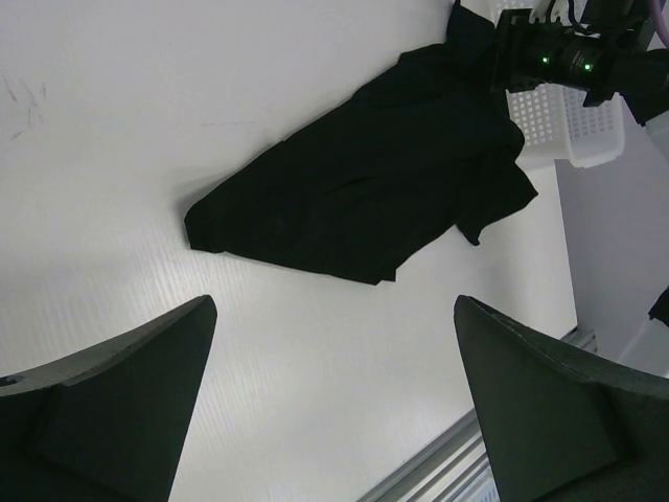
In this picture, how far from the camera is point [538, 317]?
Answer:
Roughly 75.0 cm
At what distance from the camera does point [225, 17] appear?
Answer:
Roughly 40.2 cm
Tell me: point [490, 354] or point [491, 208], which is nearer the camera?
Answer:
Point [490, 354]
distance camera point [462, 196]
Answer:
Roughly 58.4 cm
distance camera point [29, 341]
Answer:
Roughly 30.3 cm
How far away from the viewer does point [496, 172] sit?
Answer:
Roughly 59.5 cm
